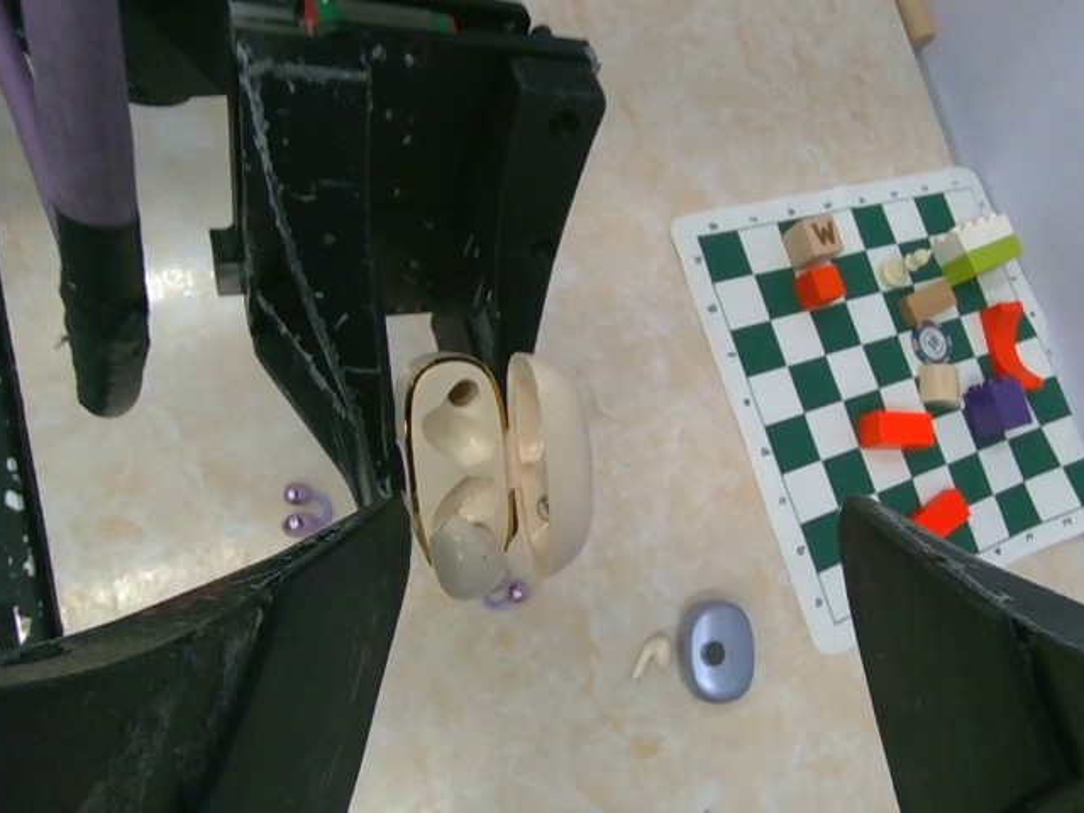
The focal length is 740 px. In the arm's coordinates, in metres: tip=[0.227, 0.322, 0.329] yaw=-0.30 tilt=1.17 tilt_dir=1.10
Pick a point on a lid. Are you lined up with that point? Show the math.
Lid: pixel (551, 458)
Where the gripper would land if lowered straight down: (591, 524)
Gap right in the image ≈ -0.011 m
Gap up in the image ≈ 0.013 m
Image right, in the arm's axes = (cos(yaw), sin(yaw)) = (cos(-0.30), sin(-0.30)) = (0.955, -0.296)
Image up, in the arm's axes = (-sin(yaw), cos(yaw)) = (0.296, 0.955)
Move = gap right * image right + gap up * image up = -0.011 * (0.955, -0.296) + 0.013 * (0.296, 0.955) = (-0.007, 0.016) m
Target = tip + move = (0.227, 0.322) + (-0.007, 0.016) = (0.220, 0.338) m
Distance to move = sqrt((-0.007)^2 + 0.016^2) = 0.017 m
Lined up (within 0.02 m)? 0.017 < 0.02, so yes
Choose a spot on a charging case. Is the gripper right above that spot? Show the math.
Charging case: pixel (497, 458)
Where the gripper would land if lowered straight down: (591, 524)
Gap right in the image ≈ -0.020 m
Gap up in the image ≈ 0.015 m
Image right, in the arm's axes = (cos(yaw), sin(yaw)) = (cos(-0.30), sin(-0.30)) = (0.955, -0.296)
Image up, in the arm's axes = (-sin(yaw), cos(yaw)) = (0.296, 0.955)
Move = gap right * image right + gap up * image up = -0.020 * (0.955, -0.296) + 0.015 * (0.296, 0.955) = (-0.015, 0.020) m
Target = tip + move = (0.227, 0.322) + (-0.015, 0.020) = (0.212, 0.342) m
Distance to move = sqrt((-0.015)^2 + 0.020^2) = 0.025 m
Lined up (within 0.02 m)? 0.025 >= 0.02, so no
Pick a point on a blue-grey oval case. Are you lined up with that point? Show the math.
Blue-grey oval case: pixel (715, 630)
Where the gripper would land if lowered straight down: (591, 524)
Gap right in the image ≈ 0.172 m
Gap up in the image ≈ -0.029 m
Image right, in the arm's axes = (cos(yaw), sin(yaw)) = (cos(-0.30), sin(-0.30)) = (0.955, -0.296)
Image up, in the arm's axes = (-sin(yaw), cos(yaw)) = (0.296, 0.955)
Move = gap right * image right + gap up * image up = 0.172 * (0.955, -0.296) + (-0.029) * (0.296, 0.955) = (0.156, -0.079) m
Target = tip + move = (0.227, 0.322) + (0.156, -0.079) = (0.383, 0.243) m
Distance to move = sqrt(0.156^2 + (-0.079)^2) = 0.175 m
Lined up (within 0.02 m)? 0.175 >= 0.02, so no
